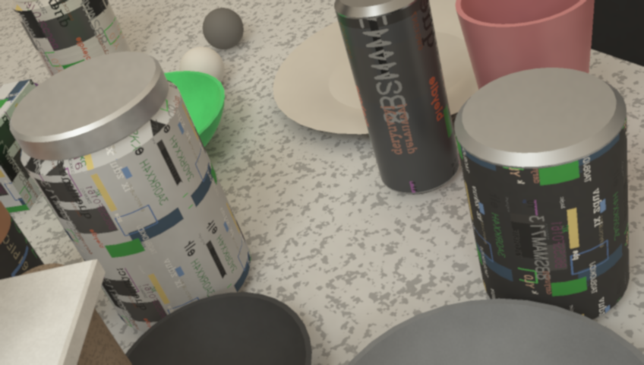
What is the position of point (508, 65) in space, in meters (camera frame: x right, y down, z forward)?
(0.102, -0.063, 0.400)

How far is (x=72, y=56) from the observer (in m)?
0.686

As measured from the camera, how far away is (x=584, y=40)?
398mm

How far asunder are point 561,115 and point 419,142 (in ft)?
0.445

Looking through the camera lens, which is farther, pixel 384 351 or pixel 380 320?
pixel 380 320

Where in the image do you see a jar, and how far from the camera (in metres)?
(132,185), 0.368 metres

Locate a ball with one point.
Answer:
[222,28]

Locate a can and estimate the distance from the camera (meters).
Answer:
(548, 188), 0.308 meters

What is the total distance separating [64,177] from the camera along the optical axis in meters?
0.360

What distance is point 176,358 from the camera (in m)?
0.406

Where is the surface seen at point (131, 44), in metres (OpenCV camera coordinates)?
(-0.206, -0.150, 0.797)

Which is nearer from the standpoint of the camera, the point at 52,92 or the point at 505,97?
the point at 505,97

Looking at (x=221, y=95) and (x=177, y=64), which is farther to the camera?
(x=177, y=64)

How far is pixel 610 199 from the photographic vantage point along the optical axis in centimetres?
32.0

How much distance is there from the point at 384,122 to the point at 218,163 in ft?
0.567

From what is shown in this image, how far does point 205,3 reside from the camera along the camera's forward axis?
2.737 feet

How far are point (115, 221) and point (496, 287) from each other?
0.644 ft

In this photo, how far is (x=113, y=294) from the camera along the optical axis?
16.50 inches

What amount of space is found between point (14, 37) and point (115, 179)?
25.32 inches

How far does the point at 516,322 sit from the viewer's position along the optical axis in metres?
0.348
